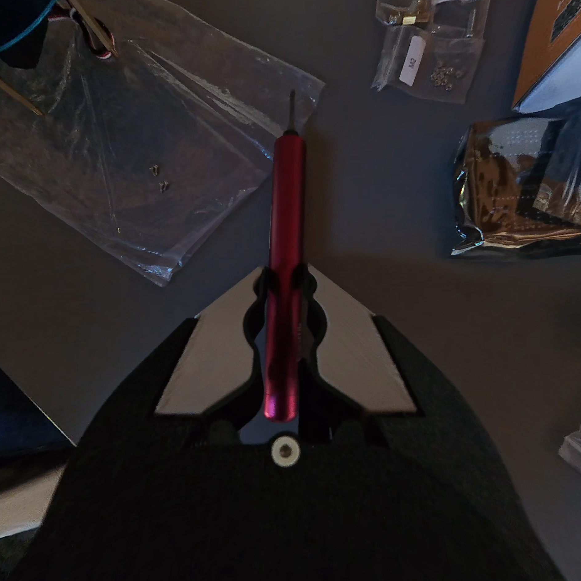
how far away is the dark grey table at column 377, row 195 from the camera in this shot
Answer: Approximately 0.157 meters.
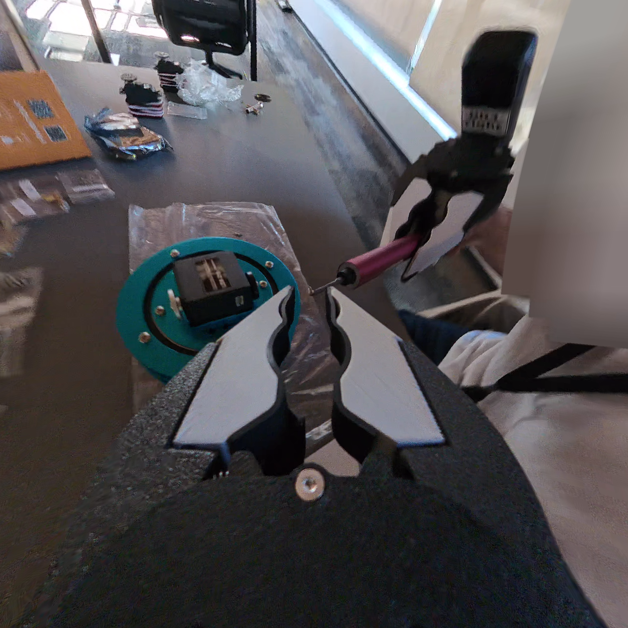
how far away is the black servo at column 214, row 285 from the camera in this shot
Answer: Approximately 0.162 meters.
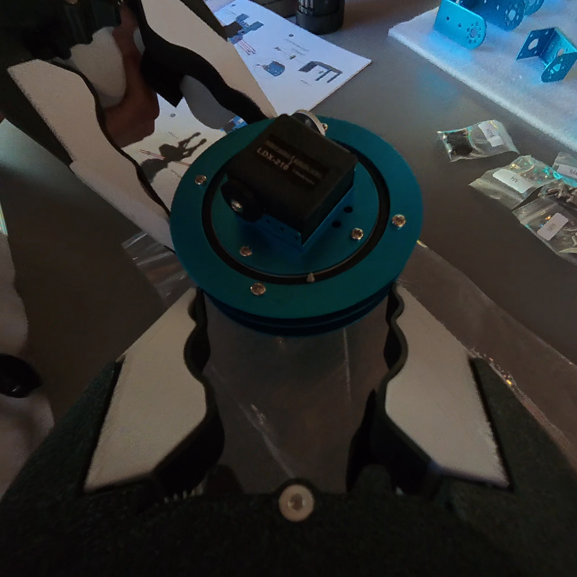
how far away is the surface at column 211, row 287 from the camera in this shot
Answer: Approximately 0.130 meters.
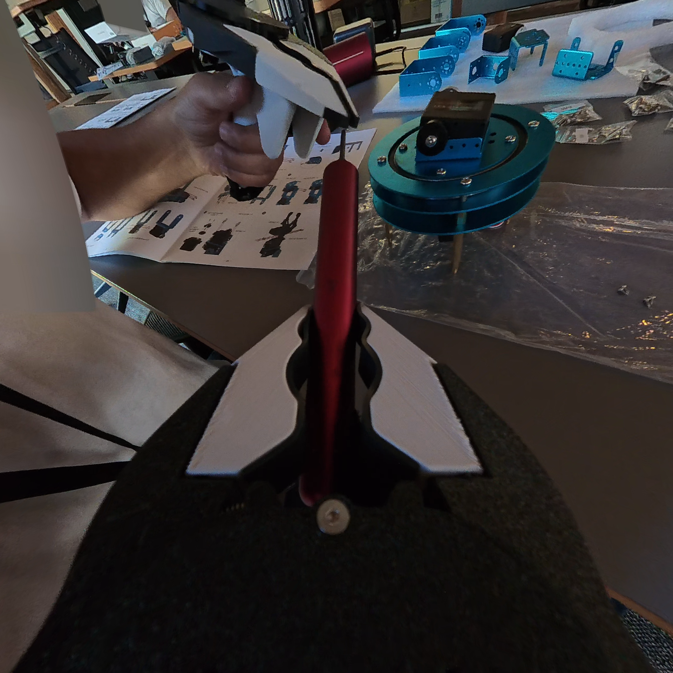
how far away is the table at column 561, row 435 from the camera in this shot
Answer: Approximately 0.154 meters.
